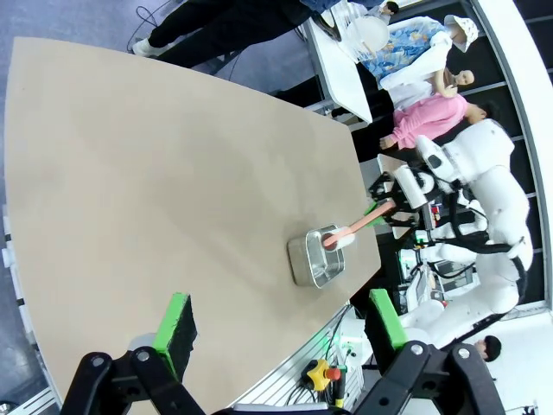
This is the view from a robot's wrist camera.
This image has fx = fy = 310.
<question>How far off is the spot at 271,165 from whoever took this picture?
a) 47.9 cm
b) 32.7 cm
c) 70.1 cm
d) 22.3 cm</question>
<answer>c)</answer>
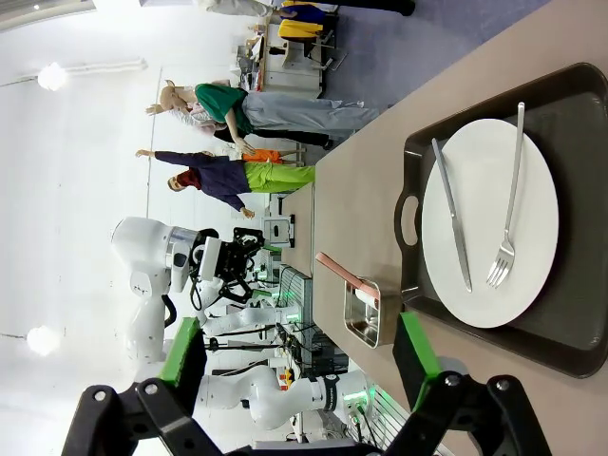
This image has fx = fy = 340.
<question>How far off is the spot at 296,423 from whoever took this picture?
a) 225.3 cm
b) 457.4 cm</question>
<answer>a)</answer>
